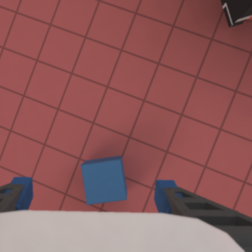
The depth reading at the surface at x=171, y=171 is 176 mm.
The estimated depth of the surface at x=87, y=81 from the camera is 176 mm.
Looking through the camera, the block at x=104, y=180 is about 154 mm away.
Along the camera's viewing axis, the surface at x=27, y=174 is 176 mm out.
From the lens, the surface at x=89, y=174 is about 154 mm away.
